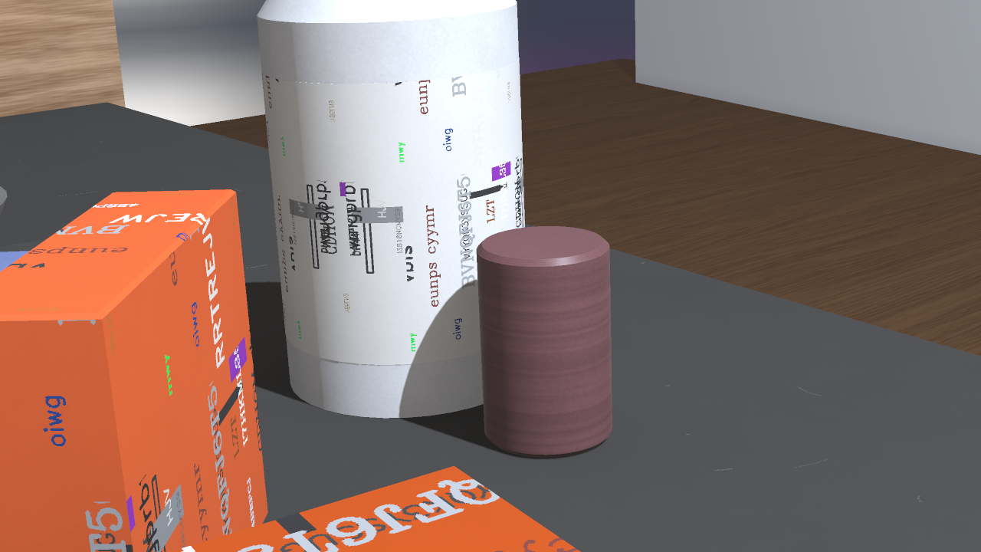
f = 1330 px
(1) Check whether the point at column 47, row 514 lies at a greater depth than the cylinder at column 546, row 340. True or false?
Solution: False.
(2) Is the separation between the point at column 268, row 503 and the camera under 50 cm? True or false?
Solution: True.
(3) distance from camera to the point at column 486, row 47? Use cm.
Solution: Around 33.4 cm.
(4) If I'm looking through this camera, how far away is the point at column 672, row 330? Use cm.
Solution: Around 40.7 cm.
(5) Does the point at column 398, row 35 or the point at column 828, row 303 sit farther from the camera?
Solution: The point at column 828, row 303.
